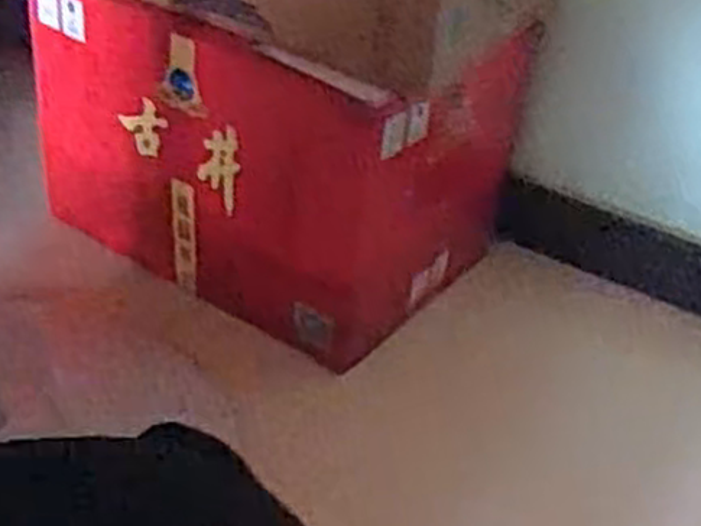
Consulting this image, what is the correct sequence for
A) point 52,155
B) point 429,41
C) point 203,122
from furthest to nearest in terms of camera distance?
point 52,155 > point 203,122 > point 429,41

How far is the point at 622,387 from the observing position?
1084 millimetres

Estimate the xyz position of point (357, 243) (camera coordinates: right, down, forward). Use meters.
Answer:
(0.007, -0.018, 1.026)

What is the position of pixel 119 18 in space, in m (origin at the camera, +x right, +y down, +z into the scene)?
(-0.206, -0.219, 1.002)

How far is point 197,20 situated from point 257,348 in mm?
303

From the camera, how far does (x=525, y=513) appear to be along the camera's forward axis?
3.213ft

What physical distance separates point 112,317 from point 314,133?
27.4 cm

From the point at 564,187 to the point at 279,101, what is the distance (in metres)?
0.392

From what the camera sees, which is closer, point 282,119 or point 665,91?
point 282,119

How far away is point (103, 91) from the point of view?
40.67 inches

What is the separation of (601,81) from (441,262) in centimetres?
27.2

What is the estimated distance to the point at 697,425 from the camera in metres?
1.064

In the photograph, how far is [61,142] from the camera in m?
1.083

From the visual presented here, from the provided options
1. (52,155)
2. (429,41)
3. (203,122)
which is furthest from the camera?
(52,155)

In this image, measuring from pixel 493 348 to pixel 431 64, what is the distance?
0.996 ft

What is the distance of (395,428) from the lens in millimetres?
1007

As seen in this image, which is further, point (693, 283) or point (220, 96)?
point (693, 283)

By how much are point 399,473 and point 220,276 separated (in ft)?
0.843

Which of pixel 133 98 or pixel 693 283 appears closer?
pixel 133 98

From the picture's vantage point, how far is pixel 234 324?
107.2cm

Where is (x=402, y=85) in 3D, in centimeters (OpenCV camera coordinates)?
(4.1, -14.1, 88.5)

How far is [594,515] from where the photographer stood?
972mm

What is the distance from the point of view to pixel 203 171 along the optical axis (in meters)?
1.004
